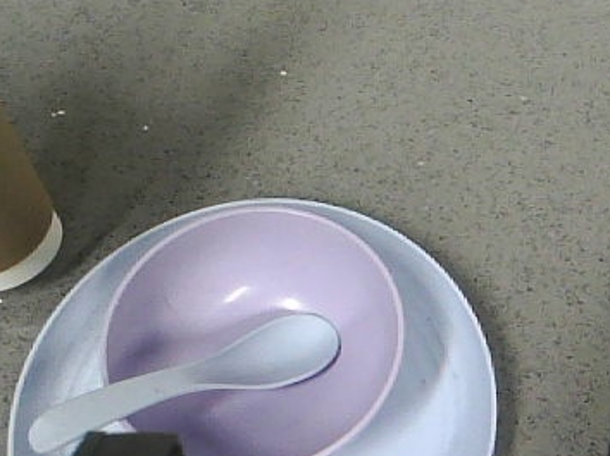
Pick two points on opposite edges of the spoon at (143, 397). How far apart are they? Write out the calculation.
Real size ≈ 14.8 cm
Edge pixels: (28, 436), (336, 333)
Size in pixels = √((336 - 28)² + (436 - 333)²) = 325 px
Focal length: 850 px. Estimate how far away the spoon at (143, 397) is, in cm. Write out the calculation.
Depth = focal length × real size / size in pixels = 850 × 14.8 / 325 = 38.7 cm
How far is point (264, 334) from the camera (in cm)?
42.0
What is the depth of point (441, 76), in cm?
54.0
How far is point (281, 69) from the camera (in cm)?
54.1
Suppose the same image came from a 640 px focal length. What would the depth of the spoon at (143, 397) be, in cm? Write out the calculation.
Depth = focal length × real size / size in pixels = 640 × 14.8 / 325 = 29.1 cm
